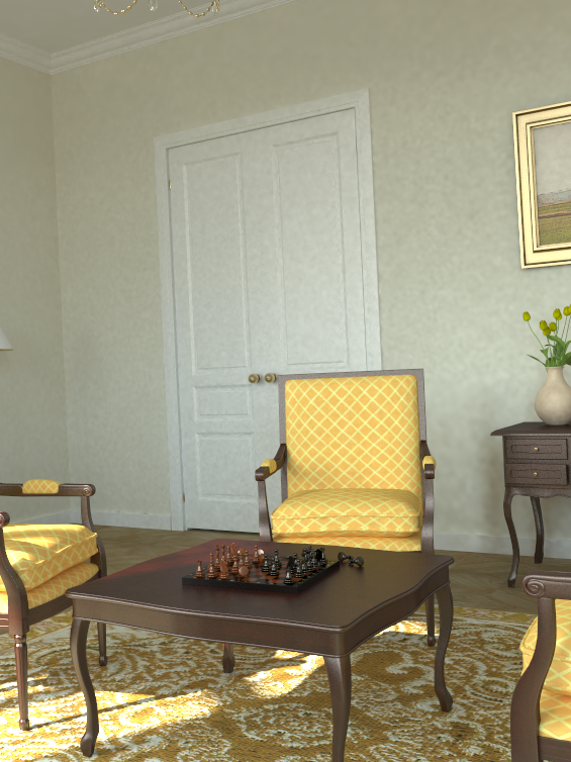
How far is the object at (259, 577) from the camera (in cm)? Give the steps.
Endpoints: (181, 580), (340, 566)
Real size: about 48.0 cm
Apparent size = sqrt((340 - 181)^2 + (580 - 566)^2) = 160 px
Focal length: about 900 px
Depth = focal length * real size / apparent size = 900 * 48.0 / 160 = 270.0 cm
